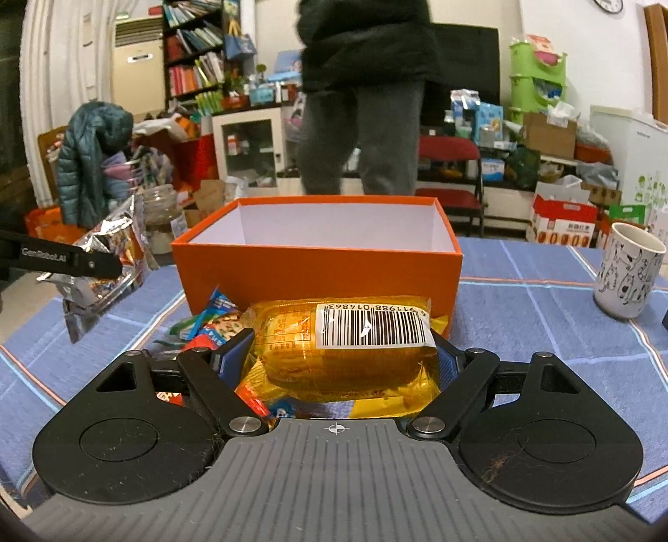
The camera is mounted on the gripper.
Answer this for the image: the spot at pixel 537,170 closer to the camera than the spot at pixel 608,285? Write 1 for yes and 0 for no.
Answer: 0
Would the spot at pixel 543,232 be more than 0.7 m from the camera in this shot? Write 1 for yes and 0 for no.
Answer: 1
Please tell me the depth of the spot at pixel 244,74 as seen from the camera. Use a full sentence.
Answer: The range from the camera to the spot at pixel 244,74 is 1.87 m.
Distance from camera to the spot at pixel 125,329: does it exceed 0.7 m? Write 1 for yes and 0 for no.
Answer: 0
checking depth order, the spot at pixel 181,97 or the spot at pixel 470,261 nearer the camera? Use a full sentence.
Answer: Depth-wise, of the spot at pixel 181,97 and the spot at pixel 470,261, the nearer is the spot at pixel 470,261.
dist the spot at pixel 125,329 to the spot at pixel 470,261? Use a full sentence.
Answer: The Euclidean distance from the spot at pixel 125,329 to the spot at pixel 470,261 measures 0.50 m.
